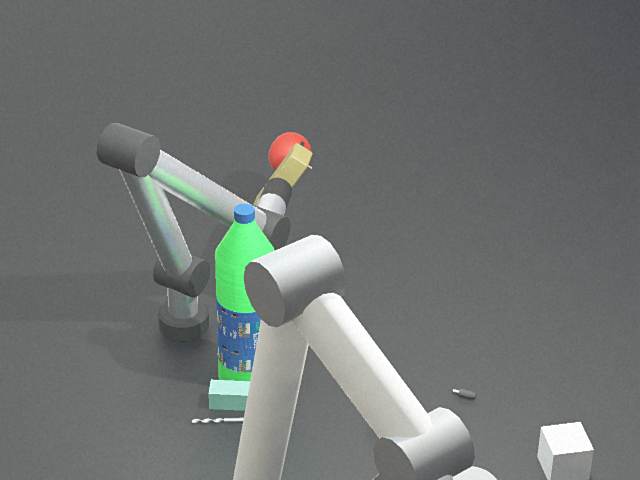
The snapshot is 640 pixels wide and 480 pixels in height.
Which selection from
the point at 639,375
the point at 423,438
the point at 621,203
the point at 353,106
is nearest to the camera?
the point at 423,438

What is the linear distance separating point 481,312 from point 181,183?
0.59 meters

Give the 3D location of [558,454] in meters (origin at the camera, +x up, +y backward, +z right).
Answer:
(-0.305, -2.315, 0.339)

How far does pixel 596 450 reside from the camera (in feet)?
7.90

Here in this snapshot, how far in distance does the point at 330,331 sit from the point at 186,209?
117.2cm

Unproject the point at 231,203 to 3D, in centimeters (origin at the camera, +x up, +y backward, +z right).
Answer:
(5.6, -247.8, -13.5)

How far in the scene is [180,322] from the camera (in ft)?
8.48

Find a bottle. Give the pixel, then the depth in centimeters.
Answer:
[233,296], 239.9 centimeters

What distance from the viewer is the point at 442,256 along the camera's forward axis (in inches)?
110.24

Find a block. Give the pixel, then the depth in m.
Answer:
(228, 394), 2.451 m

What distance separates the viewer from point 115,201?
2921 millimetres

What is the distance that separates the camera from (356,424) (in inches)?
96.33

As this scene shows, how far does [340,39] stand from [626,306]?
1018 millimetres

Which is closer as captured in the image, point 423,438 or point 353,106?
point 423,438

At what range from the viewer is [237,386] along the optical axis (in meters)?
2.47

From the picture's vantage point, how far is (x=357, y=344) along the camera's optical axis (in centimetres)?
177.7

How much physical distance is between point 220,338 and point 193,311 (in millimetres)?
138

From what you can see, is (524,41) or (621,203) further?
(524,41)

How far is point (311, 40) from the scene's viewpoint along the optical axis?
342.2 cm
